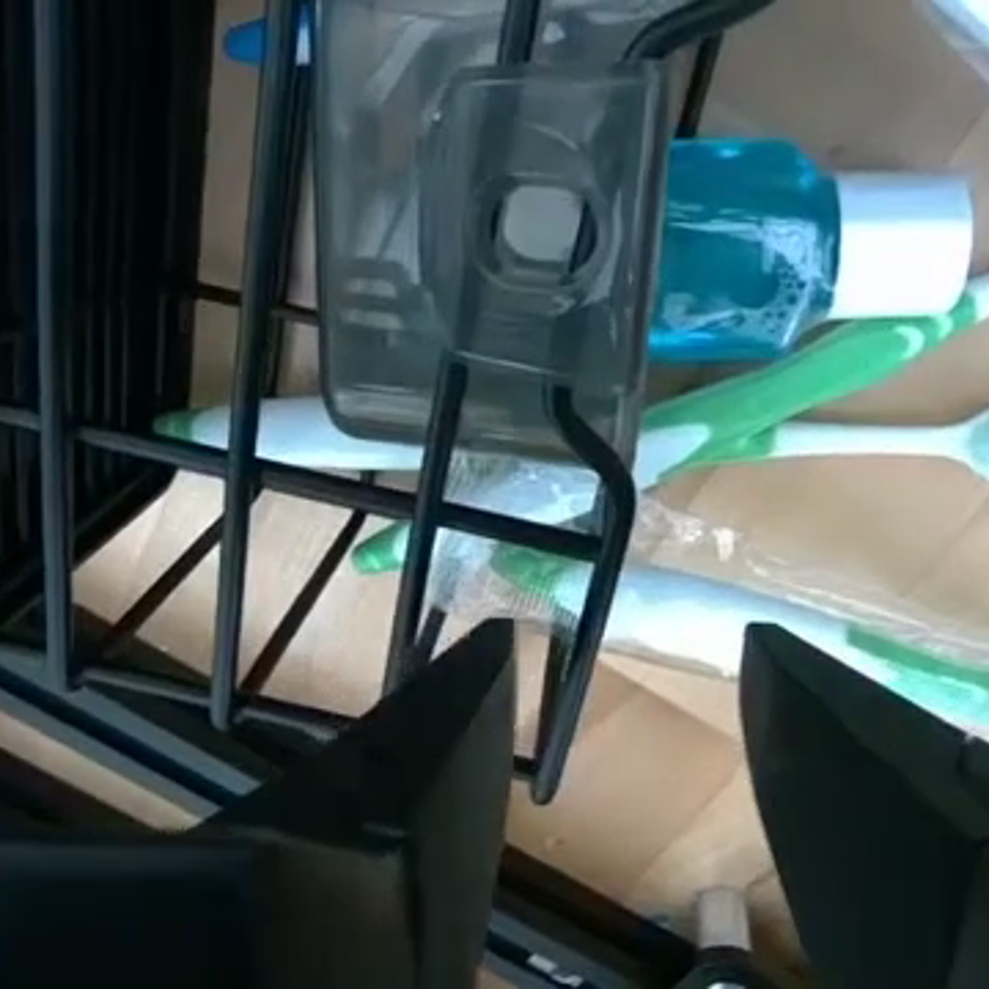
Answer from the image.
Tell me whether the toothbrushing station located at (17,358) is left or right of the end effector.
left
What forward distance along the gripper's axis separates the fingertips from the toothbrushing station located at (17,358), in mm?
22 millimetres
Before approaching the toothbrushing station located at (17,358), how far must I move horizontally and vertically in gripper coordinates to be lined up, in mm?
81 millimetres to the left, 33 millimetres up
